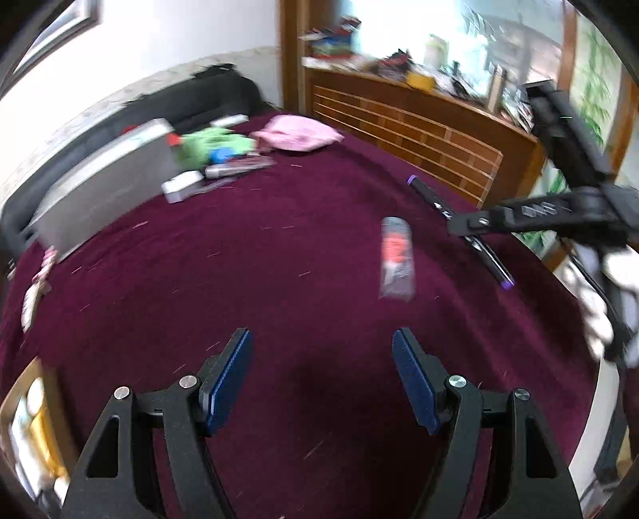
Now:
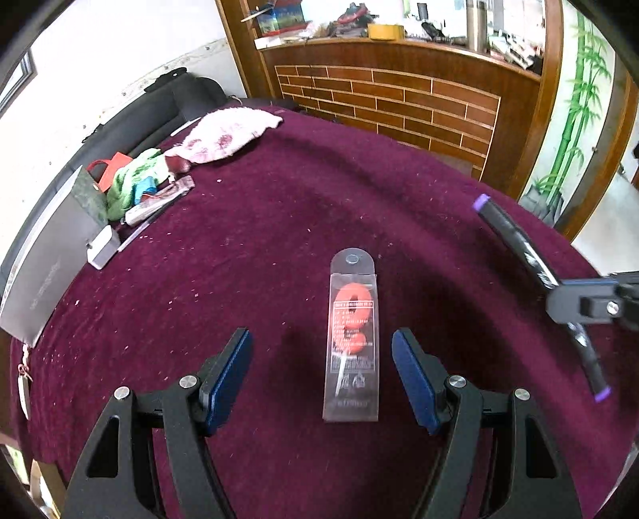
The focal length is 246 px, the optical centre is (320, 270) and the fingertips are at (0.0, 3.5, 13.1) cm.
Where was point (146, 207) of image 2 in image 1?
[230, 167]
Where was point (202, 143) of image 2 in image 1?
[284, 135]
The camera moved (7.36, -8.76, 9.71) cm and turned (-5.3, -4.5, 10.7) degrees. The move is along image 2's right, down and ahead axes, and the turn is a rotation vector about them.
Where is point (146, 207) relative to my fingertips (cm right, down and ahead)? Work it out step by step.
Same point in image 1: (230, 167)
Lens distortion: too large to triangulate
Depth ≈ 24.2 cm
Right of the camera ≈ -21.8 cm
Down from the camera ≈ -7.8 cm
Offset = (right, down, depth) - fingertips = (-21.8, -7.8, 24.2) - (0.0, 3.5, 13.1) = (-21.8, -11.3, 11.1) cm
Is that point where the fingertips would close? no
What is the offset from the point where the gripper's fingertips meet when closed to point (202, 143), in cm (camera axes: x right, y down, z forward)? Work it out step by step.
Same point in image 1: (284, 135)
Lens distortion: too large to triangulate
Depth ≈ 24.9 cm
Right of the camera ≈ -14.6 cm
Down from the camera ≈ -15.6 cm
Offset = (right, down, depth) - fingertips = (-14.6, -15.6, 24.9) - (0.0, 3.5, 13.1) = (-14.6, -19.1, 11.8) cm
Is that point where the fingertips would close? no
